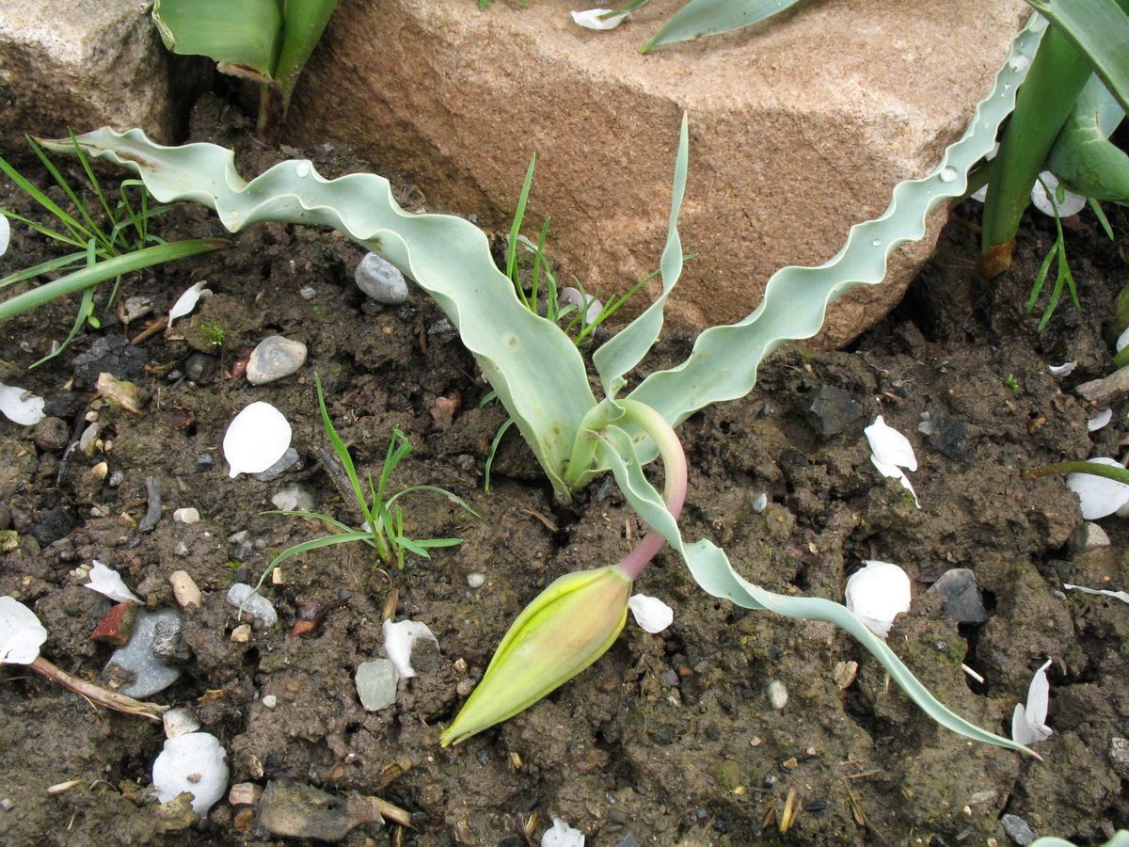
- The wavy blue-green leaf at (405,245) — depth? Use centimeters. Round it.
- 27 centimeters.
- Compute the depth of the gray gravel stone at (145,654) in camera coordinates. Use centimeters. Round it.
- 27 centimeters.
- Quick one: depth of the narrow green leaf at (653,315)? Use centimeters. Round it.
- 28 centimeters.
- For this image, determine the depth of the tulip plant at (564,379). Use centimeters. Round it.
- 28 centimeters.
